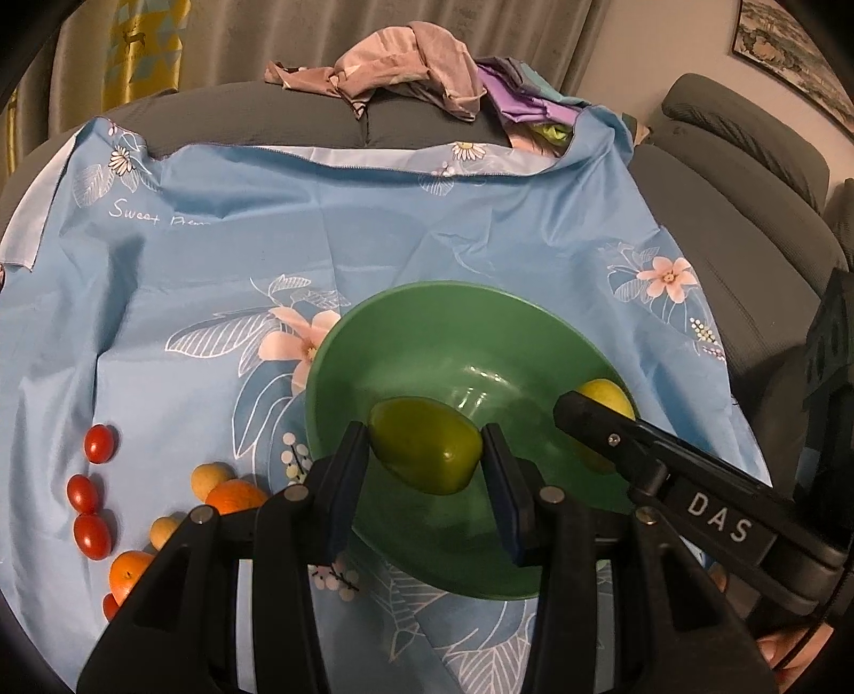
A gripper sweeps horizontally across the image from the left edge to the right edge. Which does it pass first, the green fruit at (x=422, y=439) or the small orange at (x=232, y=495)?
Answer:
the small orange
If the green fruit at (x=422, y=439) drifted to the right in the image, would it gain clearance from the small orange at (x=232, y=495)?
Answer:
yes
